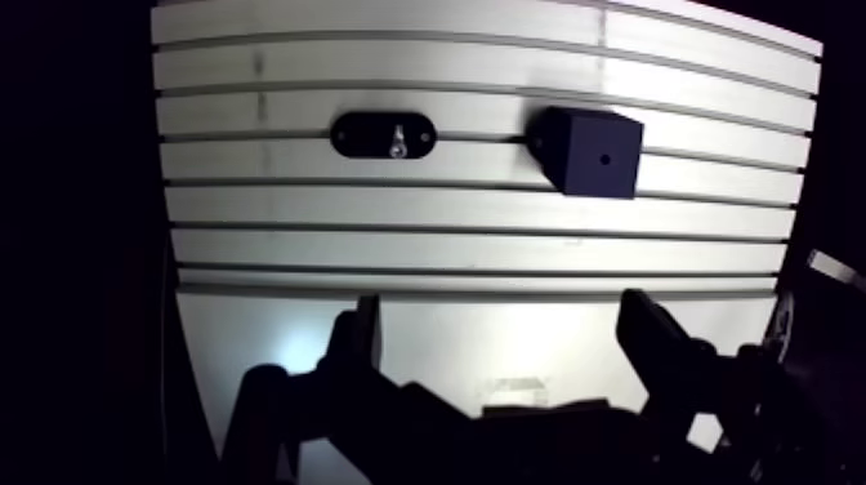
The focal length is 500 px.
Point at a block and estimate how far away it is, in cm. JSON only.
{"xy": [592, 151], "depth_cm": 42.5}
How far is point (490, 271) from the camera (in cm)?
55.0
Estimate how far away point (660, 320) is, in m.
0.138
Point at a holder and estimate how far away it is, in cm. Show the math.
Pixel: (353, 136)
Edges: (329, 134), (437, 134)
Size in pixels = 437 - 329 = 108 px
Physical size: about 10.7 cm
Depth = focal length * physical size / size in pixels = 500 * 10.7 / 108 = 49.5 cm
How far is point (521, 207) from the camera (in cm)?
52.0
